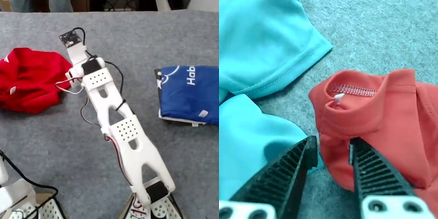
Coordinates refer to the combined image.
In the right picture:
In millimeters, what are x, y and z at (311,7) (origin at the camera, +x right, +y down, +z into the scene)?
(-19, -112, 229)

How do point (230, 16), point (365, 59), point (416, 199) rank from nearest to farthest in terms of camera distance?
point (416, 199) < point (230, 16) < point (365, 59)

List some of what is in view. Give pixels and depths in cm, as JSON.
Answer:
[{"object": "smooth teal shirt", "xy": [231, 91], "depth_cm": 16.5}]

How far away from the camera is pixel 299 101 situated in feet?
0.64

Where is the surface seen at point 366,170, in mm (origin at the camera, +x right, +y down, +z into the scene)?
(17, 28, 97)

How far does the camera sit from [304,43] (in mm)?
202

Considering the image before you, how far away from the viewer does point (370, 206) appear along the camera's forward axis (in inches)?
2.91

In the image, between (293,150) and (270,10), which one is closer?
(293,150)

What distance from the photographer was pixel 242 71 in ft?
0.55

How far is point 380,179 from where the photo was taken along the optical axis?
90mm

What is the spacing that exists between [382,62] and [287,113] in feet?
0.39

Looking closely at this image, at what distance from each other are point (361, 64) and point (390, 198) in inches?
6.58

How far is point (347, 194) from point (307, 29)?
0.16m

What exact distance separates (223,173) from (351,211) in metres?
0.11

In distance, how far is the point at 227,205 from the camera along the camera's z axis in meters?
0.07

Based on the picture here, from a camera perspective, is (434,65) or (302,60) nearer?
(302,60)

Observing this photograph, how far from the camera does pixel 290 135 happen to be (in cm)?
16.4

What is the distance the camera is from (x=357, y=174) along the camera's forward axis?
0.09 metres
